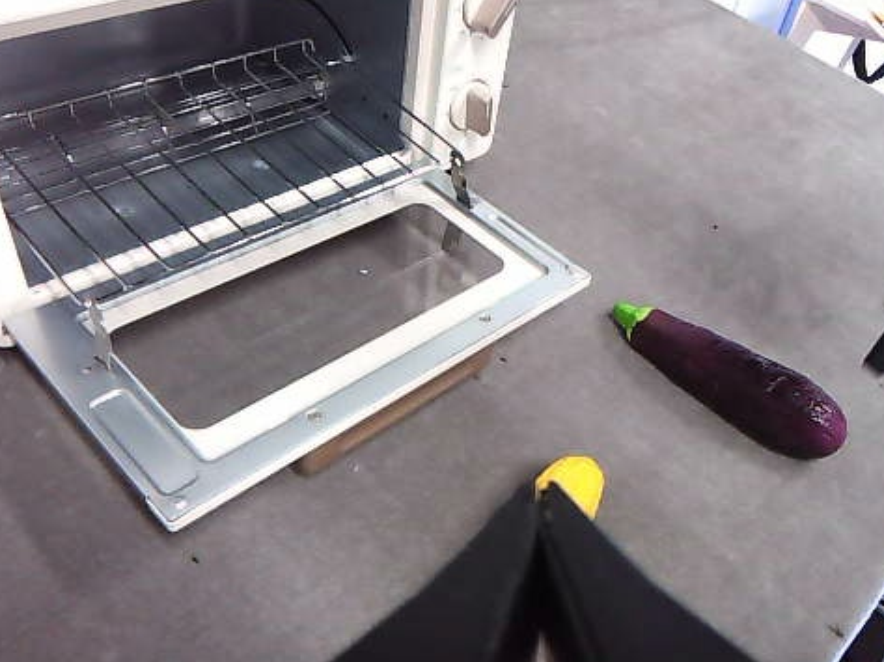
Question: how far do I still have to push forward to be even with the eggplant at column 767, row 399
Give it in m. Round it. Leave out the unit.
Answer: 0.37

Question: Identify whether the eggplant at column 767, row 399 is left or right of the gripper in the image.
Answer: right

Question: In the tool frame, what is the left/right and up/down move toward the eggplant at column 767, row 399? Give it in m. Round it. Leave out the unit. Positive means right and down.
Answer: (0.14, 0.14)

